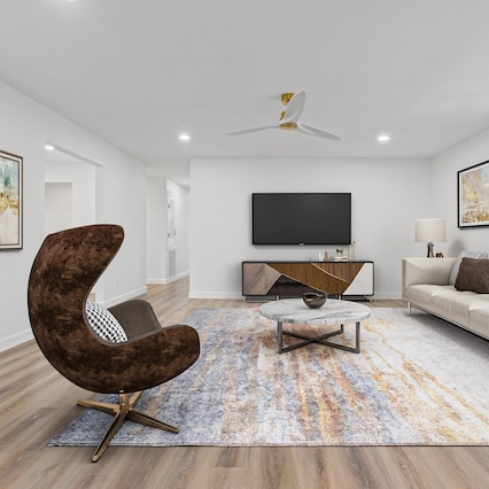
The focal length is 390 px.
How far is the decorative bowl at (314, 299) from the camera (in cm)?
356.7
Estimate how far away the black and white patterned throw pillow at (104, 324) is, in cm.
191.7
